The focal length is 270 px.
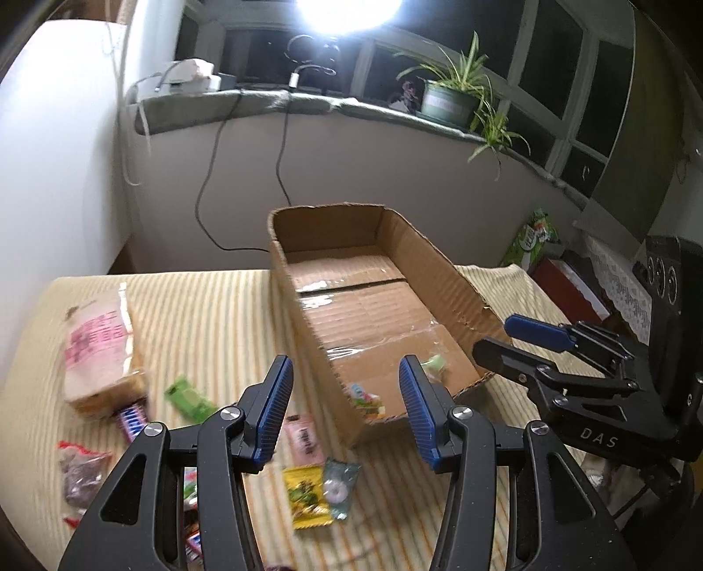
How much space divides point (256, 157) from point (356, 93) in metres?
0.885

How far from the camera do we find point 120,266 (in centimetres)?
49.9

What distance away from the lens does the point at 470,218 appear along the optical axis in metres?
0.727

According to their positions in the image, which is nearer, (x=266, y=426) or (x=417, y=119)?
(x=266, y=426)

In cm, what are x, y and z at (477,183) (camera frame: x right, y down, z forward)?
(36.2, -30.0, 64.3)

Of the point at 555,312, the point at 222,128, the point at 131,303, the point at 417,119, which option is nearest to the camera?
the point at 131,303

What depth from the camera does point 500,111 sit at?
1138 millimetres

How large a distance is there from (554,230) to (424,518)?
3.062 ft

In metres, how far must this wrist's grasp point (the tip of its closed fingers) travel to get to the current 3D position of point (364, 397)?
0.075

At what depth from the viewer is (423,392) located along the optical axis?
3.49 inches

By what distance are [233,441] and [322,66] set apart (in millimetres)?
702

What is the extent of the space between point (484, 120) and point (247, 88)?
1.675ft

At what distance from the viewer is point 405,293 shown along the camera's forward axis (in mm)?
326

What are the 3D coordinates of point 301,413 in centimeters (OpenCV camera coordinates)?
(-3.6, 9.7, 19.6)

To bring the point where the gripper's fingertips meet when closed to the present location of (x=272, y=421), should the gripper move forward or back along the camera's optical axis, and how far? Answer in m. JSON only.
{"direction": "back", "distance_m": 0.050}

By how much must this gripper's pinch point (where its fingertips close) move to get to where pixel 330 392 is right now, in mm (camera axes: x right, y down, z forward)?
(-11, 38, 55)

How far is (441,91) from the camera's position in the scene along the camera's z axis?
50.5cm

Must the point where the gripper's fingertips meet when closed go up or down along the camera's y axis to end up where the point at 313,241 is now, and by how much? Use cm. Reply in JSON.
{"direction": "up", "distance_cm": 10.0}

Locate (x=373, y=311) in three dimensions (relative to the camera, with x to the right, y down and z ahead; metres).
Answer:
(0.029, 0.021, 0.294)

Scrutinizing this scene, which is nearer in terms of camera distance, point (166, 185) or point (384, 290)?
point (384, 290)

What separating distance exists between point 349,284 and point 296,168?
342mm

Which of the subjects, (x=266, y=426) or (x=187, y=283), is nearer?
(x=266, y=426)

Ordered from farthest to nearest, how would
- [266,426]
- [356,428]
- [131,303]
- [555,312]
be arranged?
[555,312], [131,303], [356,428], [266,426]

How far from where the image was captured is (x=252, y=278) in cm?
29.8

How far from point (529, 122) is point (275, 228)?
1860 mm

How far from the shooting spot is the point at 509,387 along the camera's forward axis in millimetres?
246

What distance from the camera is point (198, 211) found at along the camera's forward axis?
0.508m
